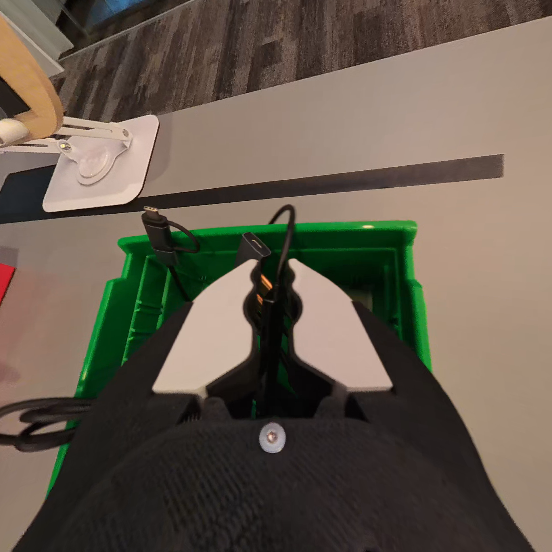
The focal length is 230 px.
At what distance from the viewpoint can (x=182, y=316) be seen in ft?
0.290

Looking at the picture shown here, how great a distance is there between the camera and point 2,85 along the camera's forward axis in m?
0.194

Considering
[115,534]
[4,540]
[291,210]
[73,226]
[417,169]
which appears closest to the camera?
[115,534]

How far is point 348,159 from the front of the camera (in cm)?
26.0

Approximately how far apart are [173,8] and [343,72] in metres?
2.803

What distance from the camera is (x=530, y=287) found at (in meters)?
0.182

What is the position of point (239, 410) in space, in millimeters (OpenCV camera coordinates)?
(-31, 117, 202)

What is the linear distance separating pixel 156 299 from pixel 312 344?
18.3 cm

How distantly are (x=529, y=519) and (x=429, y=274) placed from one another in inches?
6.70

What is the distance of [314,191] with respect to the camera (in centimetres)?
26.2

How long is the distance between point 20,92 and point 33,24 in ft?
12.121

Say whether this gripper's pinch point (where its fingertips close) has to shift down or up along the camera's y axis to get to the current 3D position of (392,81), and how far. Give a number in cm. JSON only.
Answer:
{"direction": "up", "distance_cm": 22.0}

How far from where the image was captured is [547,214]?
0.191 metres

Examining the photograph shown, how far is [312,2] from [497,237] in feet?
6.828

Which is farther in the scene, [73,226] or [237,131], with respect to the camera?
[73,226]

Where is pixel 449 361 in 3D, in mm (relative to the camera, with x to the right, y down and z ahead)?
(138, 68, 185)

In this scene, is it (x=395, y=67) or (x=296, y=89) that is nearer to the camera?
(x=395, y=67)

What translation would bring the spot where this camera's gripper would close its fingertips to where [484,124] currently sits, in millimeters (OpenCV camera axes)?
(204, -140, 80)

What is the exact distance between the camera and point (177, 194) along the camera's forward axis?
326 mm

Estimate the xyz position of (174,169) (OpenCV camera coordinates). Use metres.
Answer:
(-0.150, -0.158, 0.342)

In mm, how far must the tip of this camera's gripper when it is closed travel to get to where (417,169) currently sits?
197

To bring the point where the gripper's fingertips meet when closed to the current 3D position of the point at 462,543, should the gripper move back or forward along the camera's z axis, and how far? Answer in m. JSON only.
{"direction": "back", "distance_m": 0.108}

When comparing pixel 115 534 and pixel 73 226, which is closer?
pixel 115 534

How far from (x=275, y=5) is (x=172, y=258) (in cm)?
225.9

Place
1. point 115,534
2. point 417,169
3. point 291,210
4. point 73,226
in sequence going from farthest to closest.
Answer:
point 73,226
point 417,169
point 291,210
point 115,534

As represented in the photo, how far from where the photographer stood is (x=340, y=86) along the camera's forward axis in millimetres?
290

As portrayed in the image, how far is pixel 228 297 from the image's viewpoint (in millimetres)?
98
